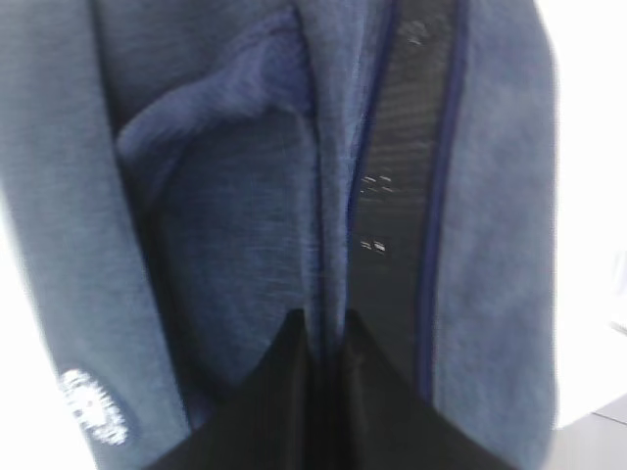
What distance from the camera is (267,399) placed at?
0.259 ft

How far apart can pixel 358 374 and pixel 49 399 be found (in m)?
0.201

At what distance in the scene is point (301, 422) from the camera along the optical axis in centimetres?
7.2

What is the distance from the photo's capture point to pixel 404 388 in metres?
0.083

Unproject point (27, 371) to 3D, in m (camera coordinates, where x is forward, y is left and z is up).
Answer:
(0.220, 0.129, -0.069)

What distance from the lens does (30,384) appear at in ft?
0.727

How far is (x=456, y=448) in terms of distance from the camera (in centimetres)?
6.5

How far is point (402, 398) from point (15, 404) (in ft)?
0.694

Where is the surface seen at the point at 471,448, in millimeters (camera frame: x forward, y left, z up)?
(64, -21, -30)

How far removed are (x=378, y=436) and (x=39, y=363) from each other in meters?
0.207

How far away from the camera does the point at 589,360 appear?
626 mm

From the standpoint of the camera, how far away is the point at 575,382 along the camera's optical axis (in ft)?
2.022

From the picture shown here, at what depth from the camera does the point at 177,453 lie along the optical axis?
0.209 ft

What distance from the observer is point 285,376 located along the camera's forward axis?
0.086m

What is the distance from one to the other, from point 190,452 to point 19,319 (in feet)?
0.618

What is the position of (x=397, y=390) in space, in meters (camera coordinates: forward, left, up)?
(0.082, -0.014, -0.029)
